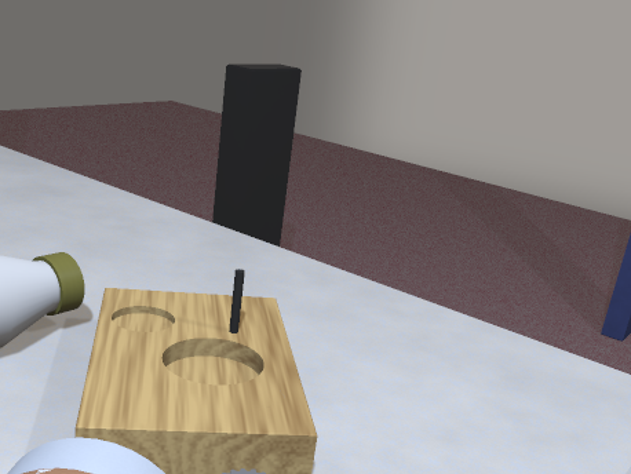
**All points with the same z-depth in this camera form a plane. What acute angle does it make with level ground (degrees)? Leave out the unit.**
73

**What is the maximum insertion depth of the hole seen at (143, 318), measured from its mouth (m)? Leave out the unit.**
0.004

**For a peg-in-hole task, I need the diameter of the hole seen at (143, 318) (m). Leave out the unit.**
0.030

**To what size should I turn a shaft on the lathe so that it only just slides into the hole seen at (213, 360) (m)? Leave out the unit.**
0.044

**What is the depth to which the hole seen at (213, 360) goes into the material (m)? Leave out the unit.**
0.009

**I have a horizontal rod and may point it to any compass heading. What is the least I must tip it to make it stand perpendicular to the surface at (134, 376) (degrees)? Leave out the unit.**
90

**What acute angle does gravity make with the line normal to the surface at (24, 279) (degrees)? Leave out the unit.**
50

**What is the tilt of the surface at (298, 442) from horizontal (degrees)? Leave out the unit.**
89

